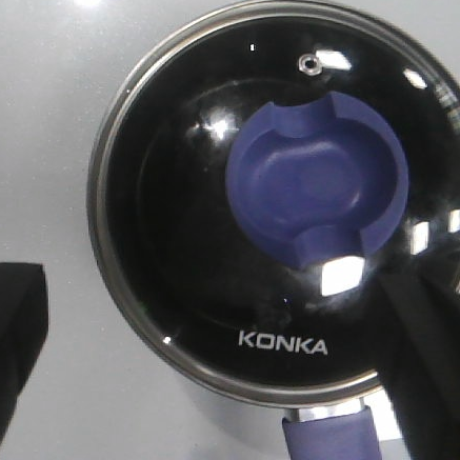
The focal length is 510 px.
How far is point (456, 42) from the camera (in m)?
0.32
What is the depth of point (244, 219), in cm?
16.8
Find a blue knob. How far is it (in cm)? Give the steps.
Location: (319, 181)
Opposite edges: (227, 195), (406, 164)
Apparent size = sqrt((406 - 227)^2 + (195 - 164)^2) = 182 px
Physical size ≈ 6.0 cm
Distance from the camera = focal length * physical size / apparent size = 510 * 6.0 / 182 = 16.8 cm
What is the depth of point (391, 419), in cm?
29.3
